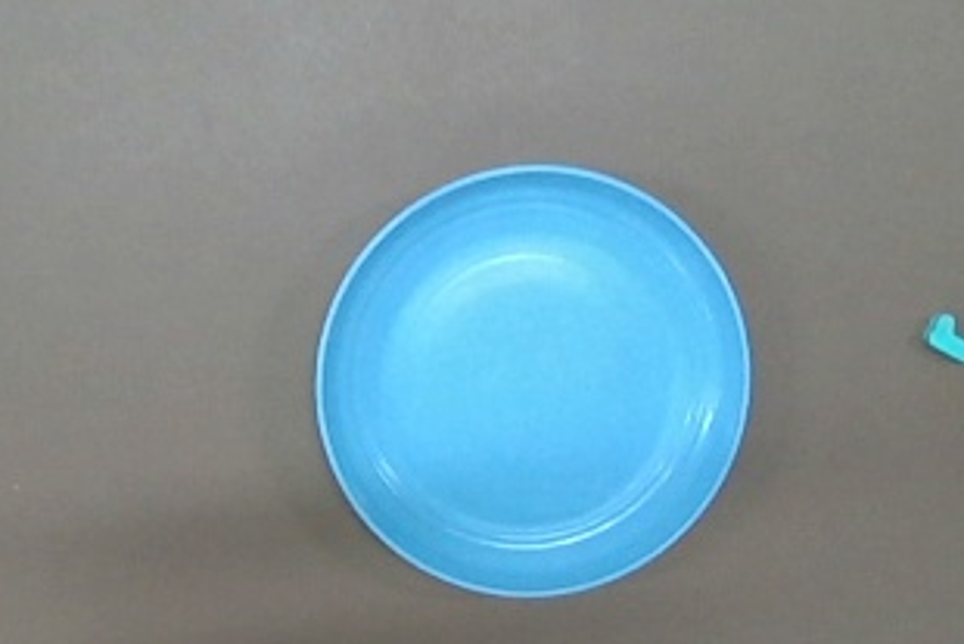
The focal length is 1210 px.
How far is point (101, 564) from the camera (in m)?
0.581
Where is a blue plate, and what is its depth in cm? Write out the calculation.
Position in the image: (536, 374)
Edge pixels: (318, 381), (747, 381)
Size in the image = 747 - 318 = 429 px
Actual size ≈ 19.5 cm
Depth = focal length × actual size / size in the image = 1210 × 19.5 / 429 = 55.0 cm
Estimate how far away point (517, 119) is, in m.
0.550
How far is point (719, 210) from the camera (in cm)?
55.8
